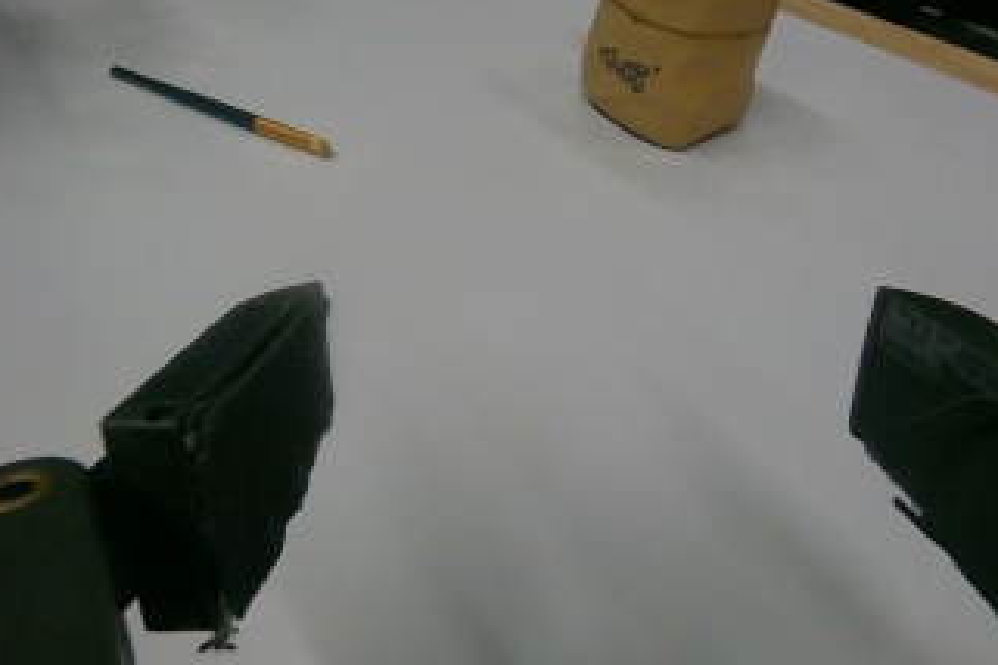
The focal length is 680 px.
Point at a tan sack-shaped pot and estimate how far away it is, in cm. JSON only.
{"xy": [688, 10], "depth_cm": 27.7}
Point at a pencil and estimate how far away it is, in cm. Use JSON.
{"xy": [231, 113], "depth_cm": 33.1}
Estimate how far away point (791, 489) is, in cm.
20.0
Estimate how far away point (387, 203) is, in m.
0.291
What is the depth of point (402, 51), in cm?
39.1
